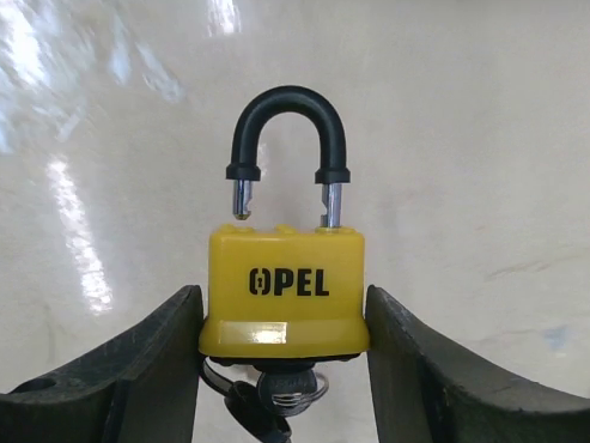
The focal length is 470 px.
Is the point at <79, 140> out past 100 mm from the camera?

Yes.

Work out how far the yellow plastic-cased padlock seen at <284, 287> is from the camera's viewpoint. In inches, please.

5 in.

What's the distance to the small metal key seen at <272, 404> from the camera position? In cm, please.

13 cm.

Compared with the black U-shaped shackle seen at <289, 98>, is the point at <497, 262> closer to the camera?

No.

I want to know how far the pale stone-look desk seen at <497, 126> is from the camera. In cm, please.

27 cm.

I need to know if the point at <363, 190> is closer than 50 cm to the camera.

Yes.

